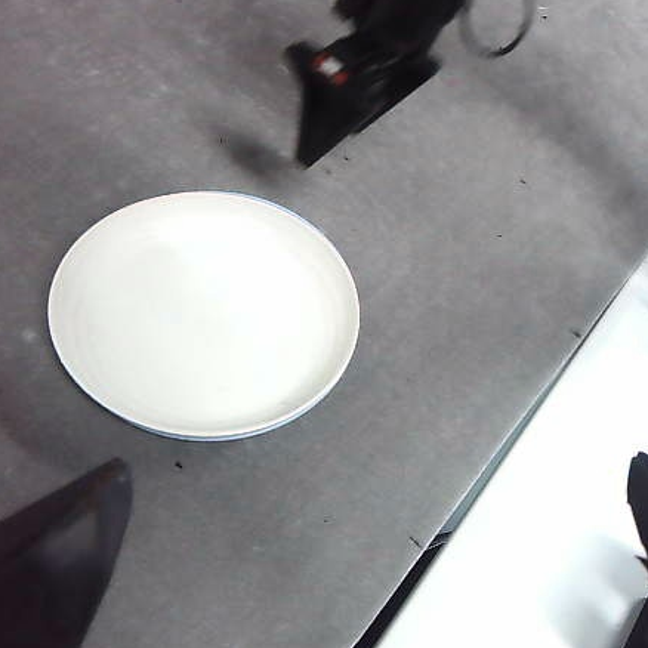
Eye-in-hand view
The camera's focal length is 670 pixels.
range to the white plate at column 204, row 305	48.2 centimeters.
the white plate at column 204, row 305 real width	20.8 centimeters.
